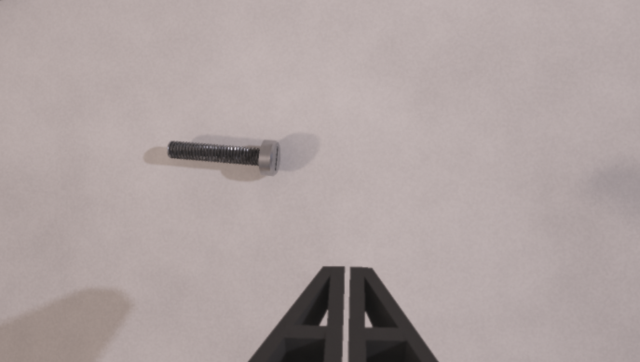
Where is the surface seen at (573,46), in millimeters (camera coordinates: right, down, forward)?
(65, -35, 131)

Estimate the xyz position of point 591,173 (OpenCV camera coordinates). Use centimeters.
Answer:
(6.9, -0.2, 12.9)

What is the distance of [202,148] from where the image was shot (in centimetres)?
13.9

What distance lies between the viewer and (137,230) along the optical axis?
5.82 inches

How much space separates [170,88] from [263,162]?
1.48 inches

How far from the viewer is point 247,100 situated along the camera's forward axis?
0.145m

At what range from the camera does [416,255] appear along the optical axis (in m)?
0.135

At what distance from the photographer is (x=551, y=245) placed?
0.426 ft

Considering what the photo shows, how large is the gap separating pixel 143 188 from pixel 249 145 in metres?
0.032

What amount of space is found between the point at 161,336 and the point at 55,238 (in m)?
0.042

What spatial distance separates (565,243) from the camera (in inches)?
5.09

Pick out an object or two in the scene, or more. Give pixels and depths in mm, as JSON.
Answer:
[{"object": "bolt", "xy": [230, 154], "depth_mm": 137}]

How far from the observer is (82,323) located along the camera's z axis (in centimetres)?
14.9

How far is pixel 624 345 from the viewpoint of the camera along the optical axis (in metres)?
0.126

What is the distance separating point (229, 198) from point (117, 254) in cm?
3.6
